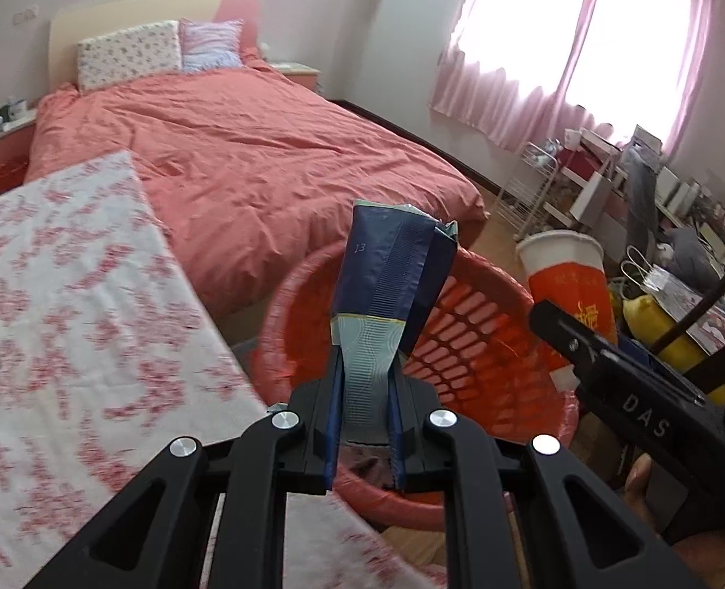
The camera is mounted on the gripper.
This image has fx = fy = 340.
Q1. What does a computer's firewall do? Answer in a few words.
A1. Filters network traffic

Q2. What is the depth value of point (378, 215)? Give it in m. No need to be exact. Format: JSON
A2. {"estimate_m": 0.12}

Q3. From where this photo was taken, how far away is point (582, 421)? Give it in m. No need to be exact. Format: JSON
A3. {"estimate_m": 1.05}

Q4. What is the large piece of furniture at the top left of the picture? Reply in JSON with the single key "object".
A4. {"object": "bed"}

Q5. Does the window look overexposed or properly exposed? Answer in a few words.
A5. It looks overexposed

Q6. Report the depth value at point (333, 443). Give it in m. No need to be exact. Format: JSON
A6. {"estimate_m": 0.07}

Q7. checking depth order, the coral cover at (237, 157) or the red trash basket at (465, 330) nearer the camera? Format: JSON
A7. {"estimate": "red trash basket"}

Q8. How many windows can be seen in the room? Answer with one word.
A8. One

